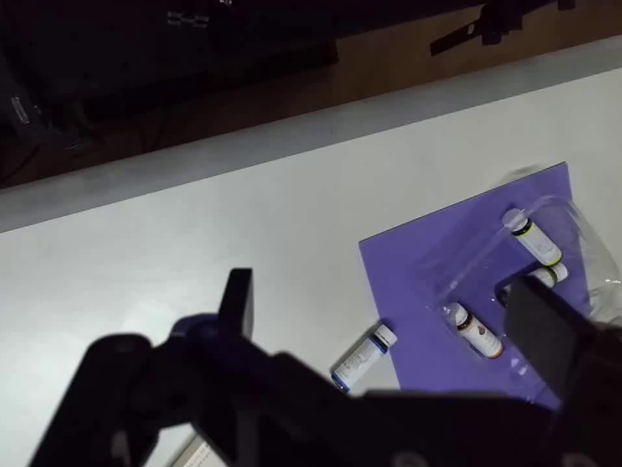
How much distance lies between the white table at (135, 273) and pixel (602, 183), point to point in centimeters? Leave out the unit.
52.2
What is the distance between pixel (124, 439) and the small white-labelled bottle at (359, 364), measured point to point in centimeters? Leave out the unit.
42.9
Find which of pixel (428, 55) and the small white-labelled bottle at (359, 364) lies farther from the camera.
pixel (428, 55)
Does the camera see pixel (241, 118) from a shorter distance than the white table at (135, 273)? True or false?
False
distance camera pixel (312, 359)
[centimeters] Leave out the unit.
49.5
how far is pixel (428, 55) from pixel (241, 118) in real life
[centimeters] Leave out the unit.
52.5
Please determine how far apart pixel (281, 215) and pixel (312, 359) are. [centimeters] Leave out the unit.
15.5
Need the camera-distance difference: pixel (602, 183) minus pixel (281, 215). [centimeters] Leave out the unit.
10.0
